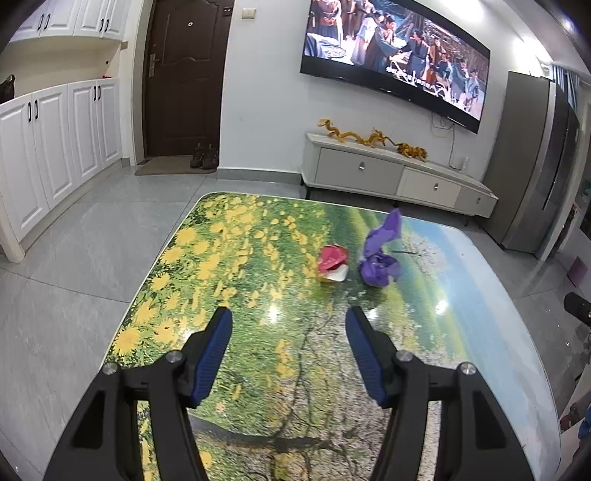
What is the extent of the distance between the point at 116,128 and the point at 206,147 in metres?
0.986

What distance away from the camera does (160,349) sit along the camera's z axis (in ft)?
0.553

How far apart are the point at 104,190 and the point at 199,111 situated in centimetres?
111.2

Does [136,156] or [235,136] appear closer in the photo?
[235,136]

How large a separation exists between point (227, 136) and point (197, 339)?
164.7 centimetres

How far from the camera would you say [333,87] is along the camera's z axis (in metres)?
1.299

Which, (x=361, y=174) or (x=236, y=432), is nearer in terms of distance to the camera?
(x=236, y=432)

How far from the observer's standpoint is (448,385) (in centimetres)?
5.8

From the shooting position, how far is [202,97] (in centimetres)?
173.9

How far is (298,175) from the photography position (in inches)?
65.82

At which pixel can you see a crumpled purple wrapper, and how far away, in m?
(380, 255), 0.257 m

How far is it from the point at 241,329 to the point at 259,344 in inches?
0.91

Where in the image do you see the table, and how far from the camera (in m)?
(482,316), 0.247 m

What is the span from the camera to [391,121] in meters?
1.440

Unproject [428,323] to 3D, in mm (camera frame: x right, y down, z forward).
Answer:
(161, 98, 233)

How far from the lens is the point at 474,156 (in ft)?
5.247

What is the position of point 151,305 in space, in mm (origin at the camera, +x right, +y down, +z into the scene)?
(-151, 67, 205)

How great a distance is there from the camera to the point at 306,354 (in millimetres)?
193

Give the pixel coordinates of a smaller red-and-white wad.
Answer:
(332, 265)

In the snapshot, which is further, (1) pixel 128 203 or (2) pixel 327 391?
(1) pixel 128 203
